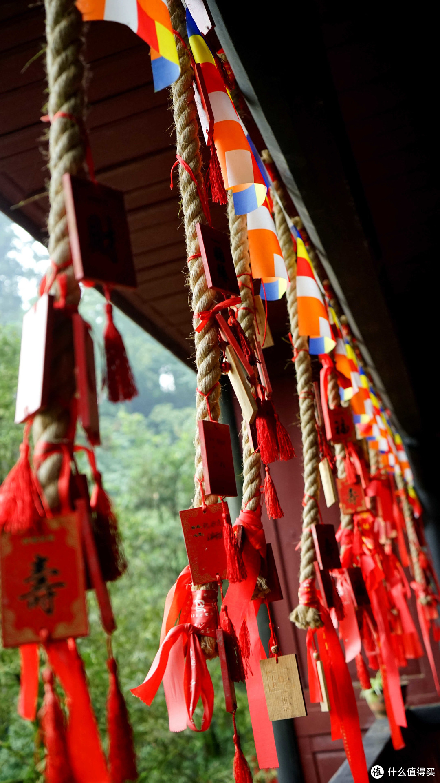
| the plain wooden plaque at (283, 687) span | 8.0 cm |
| the plain wooden plaque at (283, 687) z distance from camera | 102.2 cm |
| true distance the hanging paper streamer at (227, 132) to the thick twisted hemp rope at (308, 424) | 56.1 cm |
| depth to the thick twisted hemp rope at (308, 424) | 144.8 cm |
| the thick twisted hemp rope at (308, 424) real-world length | 79.6 cm |
